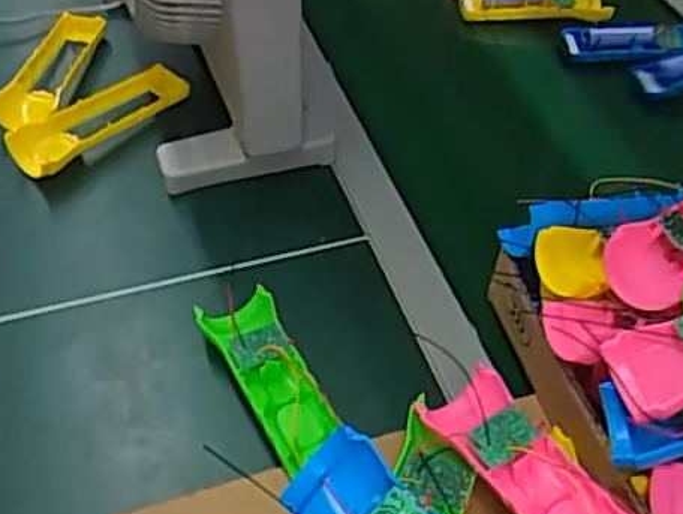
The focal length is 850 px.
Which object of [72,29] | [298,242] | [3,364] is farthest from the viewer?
[72,29]

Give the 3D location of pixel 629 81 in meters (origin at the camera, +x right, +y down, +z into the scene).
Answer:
(0.266, -0.162, 0.777)

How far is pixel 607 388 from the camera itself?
439 mm

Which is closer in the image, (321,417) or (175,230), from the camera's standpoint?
(321,417)

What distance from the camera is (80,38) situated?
0.857 m

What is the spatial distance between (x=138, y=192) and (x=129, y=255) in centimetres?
7.1

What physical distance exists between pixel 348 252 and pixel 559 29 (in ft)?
1.075

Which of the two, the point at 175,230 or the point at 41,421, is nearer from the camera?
the point at 41,421

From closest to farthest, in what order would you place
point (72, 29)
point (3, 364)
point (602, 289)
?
1. point (602, 289)
2. point (3, 364)
3. point (72, 29)

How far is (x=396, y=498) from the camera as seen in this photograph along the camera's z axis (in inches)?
16.23

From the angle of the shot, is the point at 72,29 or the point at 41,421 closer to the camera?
the point at 41,421

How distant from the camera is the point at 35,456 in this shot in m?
0.563

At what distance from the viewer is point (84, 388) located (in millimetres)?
589

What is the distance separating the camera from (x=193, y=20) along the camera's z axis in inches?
24.43

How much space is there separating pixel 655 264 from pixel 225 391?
292 millimetres

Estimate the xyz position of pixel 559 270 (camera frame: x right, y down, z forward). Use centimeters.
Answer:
(13.2, 0.8, 51.4)

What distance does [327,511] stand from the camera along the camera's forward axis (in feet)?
1.417

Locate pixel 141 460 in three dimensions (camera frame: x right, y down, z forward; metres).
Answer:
(-0.127, 0.129, 0.544)

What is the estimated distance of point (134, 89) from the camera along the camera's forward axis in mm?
782

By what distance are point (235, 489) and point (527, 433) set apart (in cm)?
18.0

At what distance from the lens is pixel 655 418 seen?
15.69 inches

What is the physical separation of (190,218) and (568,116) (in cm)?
42.7

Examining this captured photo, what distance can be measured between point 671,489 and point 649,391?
60 mm
